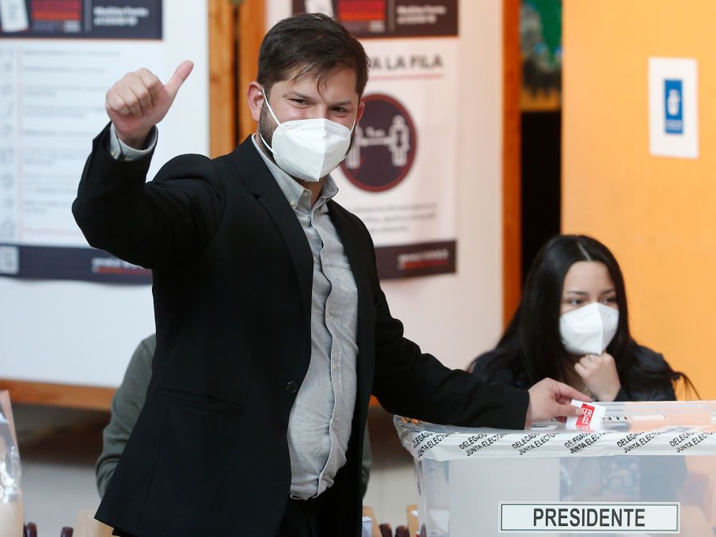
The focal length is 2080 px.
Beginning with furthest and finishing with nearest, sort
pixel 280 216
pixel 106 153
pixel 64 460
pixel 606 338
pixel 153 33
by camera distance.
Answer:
1. pixel 64 460
2. pixel 153 33
3. pixel 606 338
4. pixel 280 216
5. pixel 106 153

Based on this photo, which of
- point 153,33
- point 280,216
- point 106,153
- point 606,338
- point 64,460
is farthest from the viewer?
point 64,460

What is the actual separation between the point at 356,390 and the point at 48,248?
4.90 m

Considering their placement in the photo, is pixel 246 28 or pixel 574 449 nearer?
pixel 574 449

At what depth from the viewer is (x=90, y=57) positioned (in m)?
8.09

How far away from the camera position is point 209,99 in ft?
26.3

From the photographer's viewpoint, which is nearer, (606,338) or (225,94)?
(606,338)

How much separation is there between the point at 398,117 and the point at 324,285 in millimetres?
4998

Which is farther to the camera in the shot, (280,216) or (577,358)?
(577,358)

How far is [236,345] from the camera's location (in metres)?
3.24

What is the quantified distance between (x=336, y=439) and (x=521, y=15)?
783cm

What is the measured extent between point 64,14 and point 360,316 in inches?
188

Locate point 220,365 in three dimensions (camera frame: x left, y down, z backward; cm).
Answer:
(21, 15, -322)

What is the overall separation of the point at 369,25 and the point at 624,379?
3098 mm

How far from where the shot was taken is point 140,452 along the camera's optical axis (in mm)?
3242

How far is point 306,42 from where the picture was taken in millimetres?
3418

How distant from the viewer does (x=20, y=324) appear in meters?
8.51

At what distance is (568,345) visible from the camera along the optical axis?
5.38 metres

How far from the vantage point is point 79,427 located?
10623 millimetres

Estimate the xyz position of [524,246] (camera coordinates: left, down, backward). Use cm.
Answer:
(-89, -12, -1109)

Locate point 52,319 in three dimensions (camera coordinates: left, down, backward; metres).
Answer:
(1.24, 0.21, -8.46)

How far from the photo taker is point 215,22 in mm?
7945

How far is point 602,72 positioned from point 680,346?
4.08 feet
